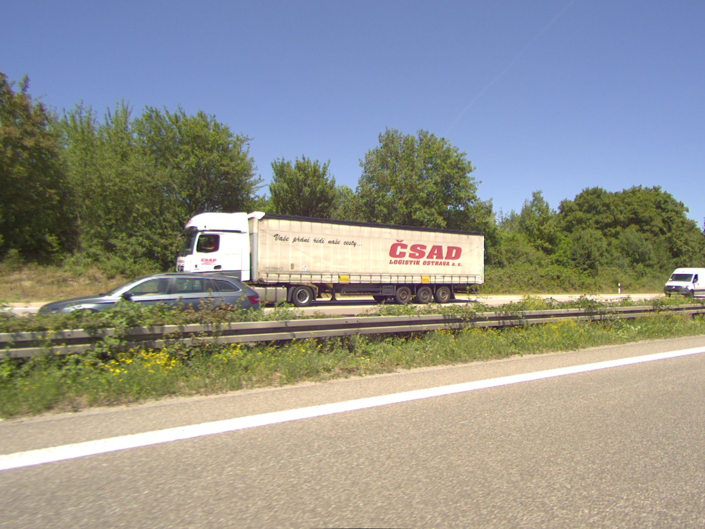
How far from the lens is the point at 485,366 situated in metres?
6.83

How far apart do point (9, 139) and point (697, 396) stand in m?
28.8

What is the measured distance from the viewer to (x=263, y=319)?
6883mm

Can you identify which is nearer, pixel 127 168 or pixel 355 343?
pixel 355 343

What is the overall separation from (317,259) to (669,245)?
60801 millimetres

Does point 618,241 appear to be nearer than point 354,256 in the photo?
No

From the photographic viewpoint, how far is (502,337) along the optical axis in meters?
8.65

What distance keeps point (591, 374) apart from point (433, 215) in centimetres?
3178

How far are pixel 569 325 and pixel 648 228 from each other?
63160 millimetres

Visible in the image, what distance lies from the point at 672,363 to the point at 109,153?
2875cm

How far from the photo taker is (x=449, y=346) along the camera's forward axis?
7.74 meters

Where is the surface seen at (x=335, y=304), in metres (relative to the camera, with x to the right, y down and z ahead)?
(-0.48, 1.10, 12.22)

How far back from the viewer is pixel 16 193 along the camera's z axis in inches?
963

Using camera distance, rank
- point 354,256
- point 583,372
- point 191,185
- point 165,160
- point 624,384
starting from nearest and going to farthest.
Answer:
1. point 624,384
2. point 583,372
3. point 354,256
4. point 191,185
5. point 165,160

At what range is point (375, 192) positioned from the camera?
39.5 metres

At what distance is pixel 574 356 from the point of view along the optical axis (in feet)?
25.6

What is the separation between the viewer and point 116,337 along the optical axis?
5769mm

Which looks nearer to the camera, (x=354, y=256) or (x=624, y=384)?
(x=624, y=384)

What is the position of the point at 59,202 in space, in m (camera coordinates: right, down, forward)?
(-17.15, -3.49, 25.94)

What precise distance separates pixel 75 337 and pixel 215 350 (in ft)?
5.80

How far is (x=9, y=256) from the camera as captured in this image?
23.6 meters

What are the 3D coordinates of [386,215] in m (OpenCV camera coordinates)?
(3.80, -5.25, 48.05)

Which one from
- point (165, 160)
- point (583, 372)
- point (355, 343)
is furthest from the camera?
point (165, 160)
